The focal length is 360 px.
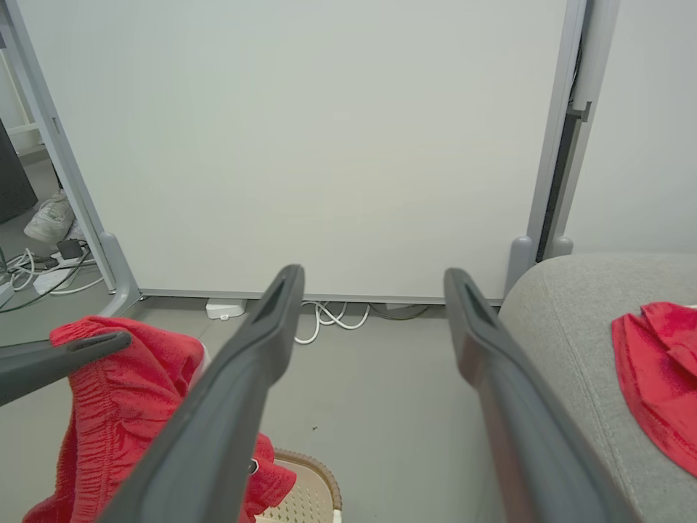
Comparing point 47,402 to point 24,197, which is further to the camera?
point 24,197

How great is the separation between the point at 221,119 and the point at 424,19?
1.322 feet

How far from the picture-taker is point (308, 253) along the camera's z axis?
80.6 centimetres

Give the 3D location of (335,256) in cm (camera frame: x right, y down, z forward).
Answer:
(-3.0, -1.1, 79.8)

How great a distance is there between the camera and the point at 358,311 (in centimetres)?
91.3

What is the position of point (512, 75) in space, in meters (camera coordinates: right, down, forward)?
(0.271, -0.309, 0.557)

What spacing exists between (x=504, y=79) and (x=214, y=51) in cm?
49.8

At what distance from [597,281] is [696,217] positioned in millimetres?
469

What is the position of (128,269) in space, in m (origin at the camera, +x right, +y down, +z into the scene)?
(-0.548, 0.019, 0.920)

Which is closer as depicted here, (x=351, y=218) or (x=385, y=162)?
(x=385, y=162)

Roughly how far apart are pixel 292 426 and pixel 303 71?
62.9cm

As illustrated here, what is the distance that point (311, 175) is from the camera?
27.90 inches

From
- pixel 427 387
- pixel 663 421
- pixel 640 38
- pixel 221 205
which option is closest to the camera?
pixel 663 421

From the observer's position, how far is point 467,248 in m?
0.731

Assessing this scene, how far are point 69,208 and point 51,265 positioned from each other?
10.01 inches

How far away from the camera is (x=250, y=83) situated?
640 millimetres

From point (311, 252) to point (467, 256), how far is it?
13.50 inches

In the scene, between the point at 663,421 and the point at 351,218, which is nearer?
the point at 663,421

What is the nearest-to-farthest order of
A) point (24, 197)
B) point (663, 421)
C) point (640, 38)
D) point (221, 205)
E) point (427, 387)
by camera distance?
point (663, 421)
point (640, 38)
point (427, 387)
point (221, 205)
point (24, 197)

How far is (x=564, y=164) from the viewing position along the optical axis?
2.034 feet

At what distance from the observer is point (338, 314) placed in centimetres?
91.0

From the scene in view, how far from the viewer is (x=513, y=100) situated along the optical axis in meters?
0.576

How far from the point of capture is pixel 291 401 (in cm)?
69.9
